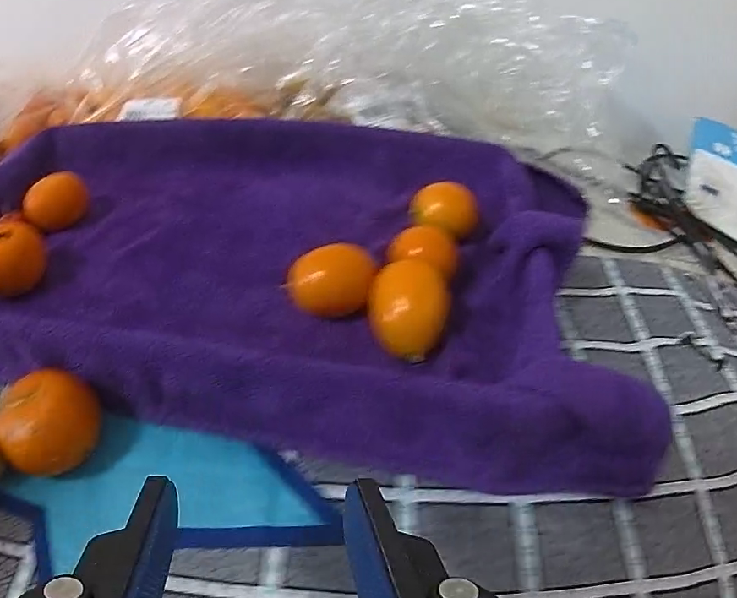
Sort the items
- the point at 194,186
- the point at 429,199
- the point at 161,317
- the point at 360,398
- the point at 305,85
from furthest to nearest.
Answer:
1. the point at 305,85
2. the point at 194,186
3. the point at 429,199
4. the point at 161,317
5. the point at 360,398

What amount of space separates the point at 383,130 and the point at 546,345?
19.0 cm

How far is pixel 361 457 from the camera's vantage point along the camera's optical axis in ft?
0.573

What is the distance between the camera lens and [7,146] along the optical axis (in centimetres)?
32.3

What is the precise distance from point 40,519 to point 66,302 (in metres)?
0.116

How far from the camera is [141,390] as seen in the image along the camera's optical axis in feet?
0.568

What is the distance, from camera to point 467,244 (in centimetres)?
27.5

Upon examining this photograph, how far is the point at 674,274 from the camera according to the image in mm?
281

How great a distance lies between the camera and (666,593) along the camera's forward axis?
14.1cm

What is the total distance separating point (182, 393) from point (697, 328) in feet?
0.843

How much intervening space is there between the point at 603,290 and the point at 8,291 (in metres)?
0.310

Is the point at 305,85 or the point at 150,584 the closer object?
the point at 150,584

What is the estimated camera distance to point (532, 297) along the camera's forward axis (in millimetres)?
210

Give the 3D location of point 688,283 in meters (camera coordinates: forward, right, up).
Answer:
(0.276, 0.199, 0.015)

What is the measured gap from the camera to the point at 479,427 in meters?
0.163

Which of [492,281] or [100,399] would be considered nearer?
[100,399]

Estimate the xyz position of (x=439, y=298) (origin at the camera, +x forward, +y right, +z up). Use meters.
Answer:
(0.208, 0.029, 0.000)

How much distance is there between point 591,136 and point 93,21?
1.486ft

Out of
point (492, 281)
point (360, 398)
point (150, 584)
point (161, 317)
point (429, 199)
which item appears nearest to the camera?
point (150, 584)

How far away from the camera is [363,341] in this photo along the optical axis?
0.215 m

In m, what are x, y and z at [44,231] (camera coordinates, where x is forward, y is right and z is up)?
(0.266, -0.190, 0.046)

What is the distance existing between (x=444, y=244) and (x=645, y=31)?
38.1 centimetres

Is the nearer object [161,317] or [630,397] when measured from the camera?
[630,397]
